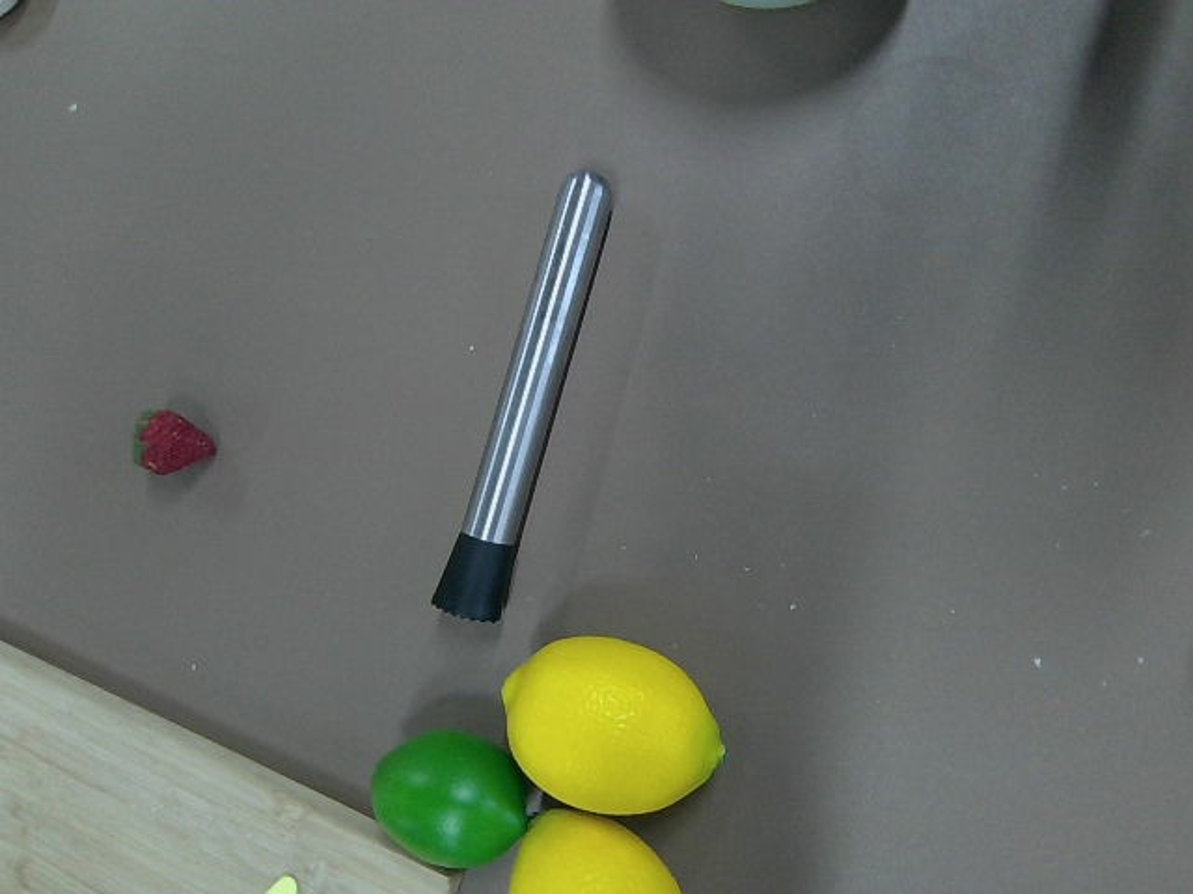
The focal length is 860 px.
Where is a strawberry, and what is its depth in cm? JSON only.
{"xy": [168, 442], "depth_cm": 42.3}
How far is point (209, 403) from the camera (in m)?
0.45
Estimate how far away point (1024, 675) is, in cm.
34.6
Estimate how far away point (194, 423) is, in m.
0.45
